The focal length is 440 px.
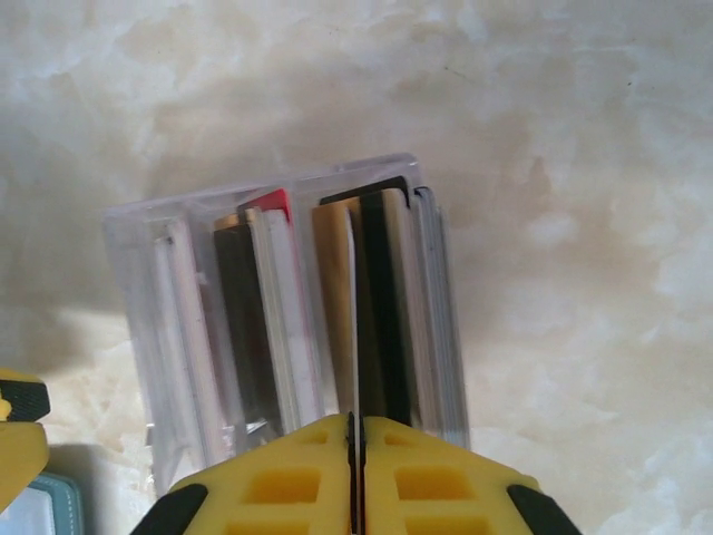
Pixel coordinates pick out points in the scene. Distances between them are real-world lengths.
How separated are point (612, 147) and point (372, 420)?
0.442ft

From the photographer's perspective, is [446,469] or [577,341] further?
[577,341]

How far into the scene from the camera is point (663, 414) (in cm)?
16.5

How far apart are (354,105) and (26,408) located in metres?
0.179

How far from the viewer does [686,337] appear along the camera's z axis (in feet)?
0.527

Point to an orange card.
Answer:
(332,279)

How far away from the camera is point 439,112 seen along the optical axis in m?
0.162

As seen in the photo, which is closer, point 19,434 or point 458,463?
point 458,463

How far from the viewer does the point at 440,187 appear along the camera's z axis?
16.6 cm

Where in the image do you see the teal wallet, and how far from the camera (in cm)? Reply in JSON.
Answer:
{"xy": [33, 507], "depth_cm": 19.5}

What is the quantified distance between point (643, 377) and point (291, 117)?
0.549ft

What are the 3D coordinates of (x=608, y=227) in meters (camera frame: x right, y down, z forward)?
(0.092, -0.016, 0.159)

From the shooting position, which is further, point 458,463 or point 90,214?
point 90,214

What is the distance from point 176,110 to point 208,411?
11.9 centimetres

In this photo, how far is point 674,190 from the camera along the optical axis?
0.508 ft

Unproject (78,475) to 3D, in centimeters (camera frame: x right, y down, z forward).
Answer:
(-13.2, 9.6, 20.6)

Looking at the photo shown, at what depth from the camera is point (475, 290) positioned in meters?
0.169

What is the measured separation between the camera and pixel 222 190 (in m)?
0.174

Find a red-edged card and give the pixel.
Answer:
[273,203]

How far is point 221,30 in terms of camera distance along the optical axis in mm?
170
